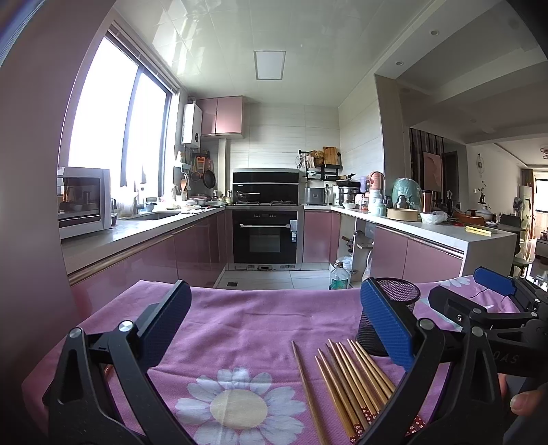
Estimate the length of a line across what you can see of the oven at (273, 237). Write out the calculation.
Real span ≈ 85.5 cm
Endpoints: (228, 237), (302, 237)
Apparent span = 302 − 228 = 74 px
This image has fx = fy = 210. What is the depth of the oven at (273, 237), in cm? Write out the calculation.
Distance = focal length × real span ÷ apparent span = 210 × 85.5 ÷ 74 = 242.6 cm
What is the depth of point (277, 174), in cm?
274.6
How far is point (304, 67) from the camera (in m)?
1.748
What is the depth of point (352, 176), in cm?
215.8
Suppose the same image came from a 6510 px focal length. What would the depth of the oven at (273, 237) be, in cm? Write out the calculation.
Distance = focal length × real span ÷ apparent span = 6510 × 85.5 ÷ 74 = 7521.7 cm
